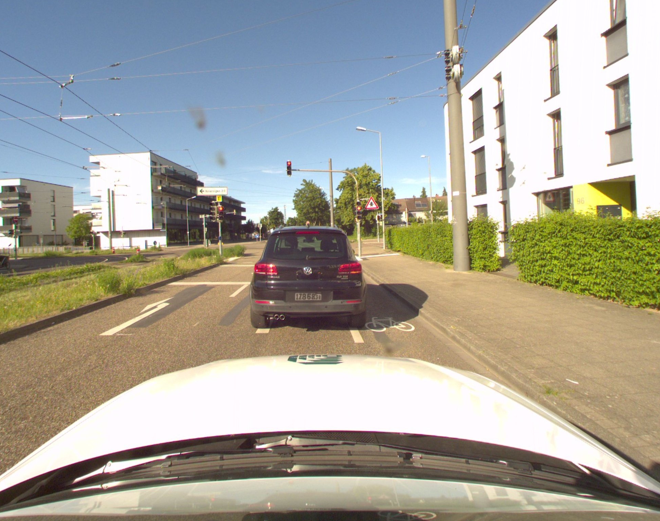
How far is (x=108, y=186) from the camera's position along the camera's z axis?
53816 mm

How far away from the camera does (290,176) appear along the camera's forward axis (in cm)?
1917

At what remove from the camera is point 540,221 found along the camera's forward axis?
788 centimetres

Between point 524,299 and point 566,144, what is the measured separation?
7869 millimetres

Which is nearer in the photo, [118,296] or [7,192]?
[118,296]

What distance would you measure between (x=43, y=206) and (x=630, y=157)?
81.6 metres

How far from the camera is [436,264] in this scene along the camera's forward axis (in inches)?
519

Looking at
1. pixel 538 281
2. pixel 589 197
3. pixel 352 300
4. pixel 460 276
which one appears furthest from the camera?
pixel 589 197

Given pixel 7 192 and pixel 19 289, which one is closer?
pixel 19 289

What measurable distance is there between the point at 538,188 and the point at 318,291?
461 inches

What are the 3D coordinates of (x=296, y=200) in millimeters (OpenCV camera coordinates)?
(-7173, -12574, 68125)

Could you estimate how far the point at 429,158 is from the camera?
3131 centimetres

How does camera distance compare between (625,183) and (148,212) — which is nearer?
(625,183)

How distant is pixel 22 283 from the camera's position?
10614mm

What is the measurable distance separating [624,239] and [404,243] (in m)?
13.3

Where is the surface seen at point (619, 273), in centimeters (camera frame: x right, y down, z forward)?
(497, 19, 610)

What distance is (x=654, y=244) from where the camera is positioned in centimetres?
540

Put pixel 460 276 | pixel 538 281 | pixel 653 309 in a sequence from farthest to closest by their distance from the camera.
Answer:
pixel 460 276 → pixel 538 281 → pixel 653 309

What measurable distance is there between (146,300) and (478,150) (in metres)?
16.8

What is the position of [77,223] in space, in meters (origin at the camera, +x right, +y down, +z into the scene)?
(-45.00, -6.51, 55.75)

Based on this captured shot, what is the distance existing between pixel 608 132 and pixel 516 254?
4.93 meters

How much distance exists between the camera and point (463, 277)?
970 centimetres

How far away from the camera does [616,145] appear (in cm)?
966
